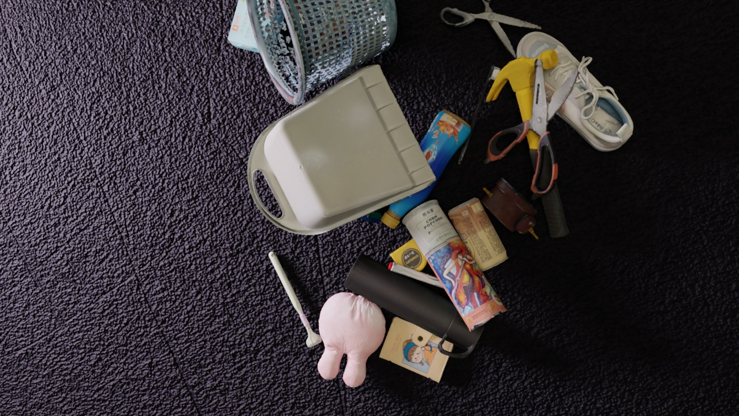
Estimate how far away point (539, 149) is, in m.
0.858
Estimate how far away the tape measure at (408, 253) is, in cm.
93.3
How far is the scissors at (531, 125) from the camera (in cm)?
84.4
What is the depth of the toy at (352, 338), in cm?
94.0
